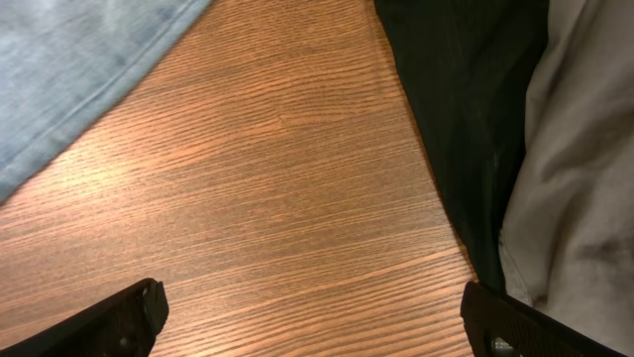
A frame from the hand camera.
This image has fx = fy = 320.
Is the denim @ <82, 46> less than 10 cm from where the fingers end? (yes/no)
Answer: no
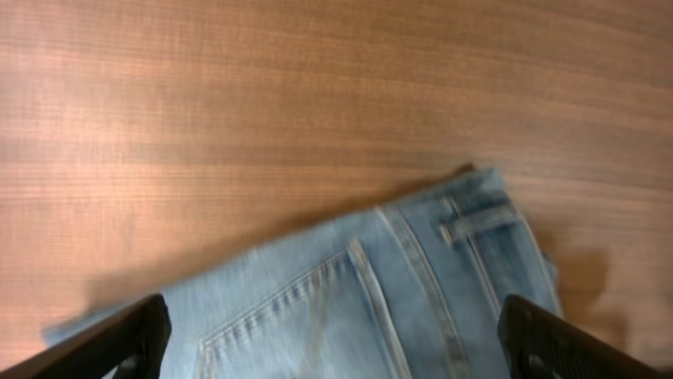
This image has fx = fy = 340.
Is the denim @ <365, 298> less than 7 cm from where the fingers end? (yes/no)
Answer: no
